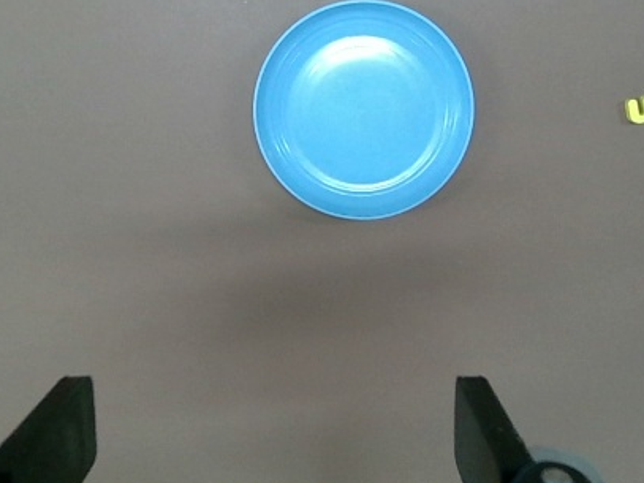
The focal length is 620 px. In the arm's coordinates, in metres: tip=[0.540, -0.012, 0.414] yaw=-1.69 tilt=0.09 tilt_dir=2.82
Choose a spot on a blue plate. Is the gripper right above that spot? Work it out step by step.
Blue plate: pixel (364, 102)
Where the gripper would land: (311, 146)
Offset right in the picture: about 0.050 m
Offset up in the picture: about 0.040 m
Picture right, in the arm's axes = (cos(yaw), sin(yaw)) = (cos(-1.69), sin(-1.69)) = (-0.119, -0.993)
Picture up, in the arm's axes = (-sin(yaw), cos(yaw)) = (0.993, -0.119)
Move = offset right * picture right + offset up * picture up = 0.050 * (-0.119, -0.993) + 0.040 * (0.993, -0.119) = (0.034, -0.054) m
Goal = tip + move = (0.540, -0.012) + (0.034, -0.054) = (0.574, -0.066) m
Distance to move = sqrt(0.034^2 + (-0.054)^2) = 0.064 m
Lined up (within 0.02 m)? 0.064 >= 0.02, so no
